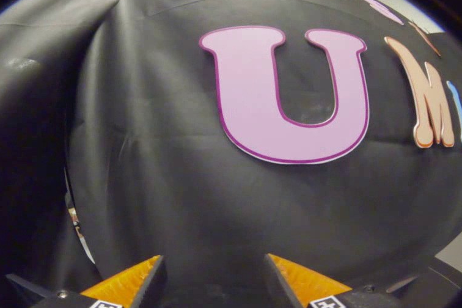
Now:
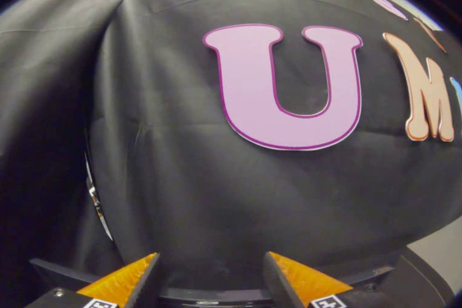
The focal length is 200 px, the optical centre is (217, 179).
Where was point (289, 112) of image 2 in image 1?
[294, 121]
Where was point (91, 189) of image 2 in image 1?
[71, 206]
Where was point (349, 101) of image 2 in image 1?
[356, 108]
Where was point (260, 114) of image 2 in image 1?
[262, 124]
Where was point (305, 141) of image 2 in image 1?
[311, 153]
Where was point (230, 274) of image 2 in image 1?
[227, 298]
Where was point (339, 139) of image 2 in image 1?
[347, 150]
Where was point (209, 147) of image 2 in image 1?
[204, 160]
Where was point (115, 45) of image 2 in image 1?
[104, 47]
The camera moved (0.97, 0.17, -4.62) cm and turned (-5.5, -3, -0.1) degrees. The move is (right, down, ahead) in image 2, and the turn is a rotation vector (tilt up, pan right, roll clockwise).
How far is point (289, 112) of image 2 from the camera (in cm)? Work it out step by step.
Same point in image 1: (294, 121)
Lens distortion: too large to triangulate
Depth by eye ≈ 32.3 cm
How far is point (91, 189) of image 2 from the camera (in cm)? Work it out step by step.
Same point in image 1: (71, 206)
Lens distortion: too large to triangulate
Depth by eye ≈ 34.0 cm
